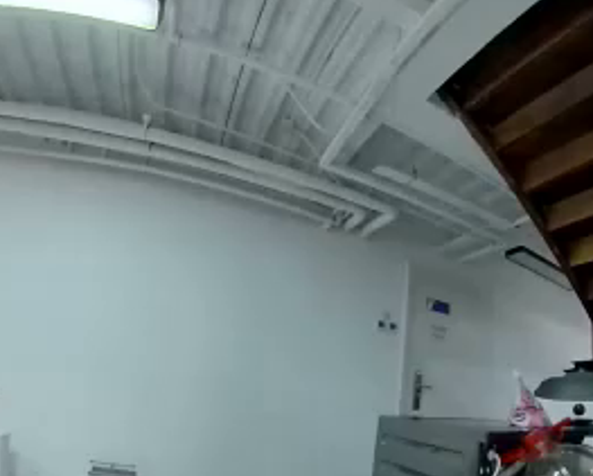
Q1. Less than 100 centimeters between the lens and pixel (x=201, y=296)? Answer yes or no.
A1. No

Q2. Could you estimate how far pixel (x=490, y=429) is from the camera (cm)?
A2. 67.3 centimeters

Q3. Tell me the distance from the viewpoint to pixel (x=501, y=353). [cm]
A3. 287.3 centimeters

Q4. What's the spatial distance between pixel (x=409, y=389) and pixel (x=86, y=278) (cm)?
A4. 248.4 centimeters

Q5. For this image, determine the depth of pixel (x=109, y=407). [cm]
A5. 182.2 centimeters

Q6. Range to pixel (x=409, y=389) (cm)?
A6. 244.4 centimeters

